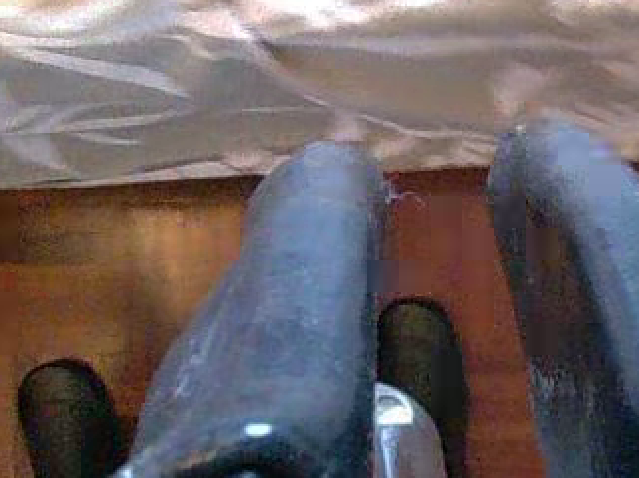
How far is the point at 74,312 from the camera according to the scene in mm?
751

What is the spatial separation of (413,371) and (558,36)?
0.377 meters

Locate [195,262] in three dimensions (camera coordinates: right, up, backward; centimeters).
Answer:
(-10.7, -2.1, -73.1)

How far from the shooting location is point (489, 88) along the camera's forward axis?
1.328 feet

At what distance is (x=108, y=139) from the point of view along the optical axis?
45.1 centimetres

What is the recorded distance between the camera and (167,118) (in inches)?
16.65

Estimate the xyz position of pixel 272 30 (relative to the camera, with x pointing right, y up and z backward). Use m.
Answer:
(-0.018, 0.085, -0.326)

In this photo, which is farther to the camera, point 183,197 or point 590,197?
point 183,197

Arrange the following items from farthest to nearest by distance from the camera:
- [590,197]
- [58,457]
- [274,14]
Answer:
[58,457], [274,14], [590,197]

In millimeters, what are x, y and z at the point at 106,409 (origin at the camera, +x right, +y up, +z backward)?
(-184, -150, -734)

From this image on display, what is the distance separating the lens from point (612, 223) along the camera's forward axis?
2.61 inches

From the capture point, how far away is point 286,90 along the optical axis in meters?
0.394

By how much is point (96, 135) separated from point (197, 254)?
295mm

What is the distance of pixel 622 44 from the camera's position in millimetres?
357

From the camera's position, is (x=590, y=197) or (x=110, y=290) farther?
(x=110, y=290)

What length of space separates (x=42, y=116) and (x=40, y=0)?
0.333ft

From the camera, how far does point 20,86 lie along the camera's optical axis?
356mm

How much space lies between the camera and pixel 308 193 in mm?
76

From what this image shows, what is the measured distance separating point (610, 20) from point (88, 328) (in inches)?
22.10

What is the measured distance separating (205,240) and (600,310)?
67.9 cm

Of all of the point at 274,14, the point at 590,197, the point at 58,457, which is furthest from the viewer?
the point at 58,457
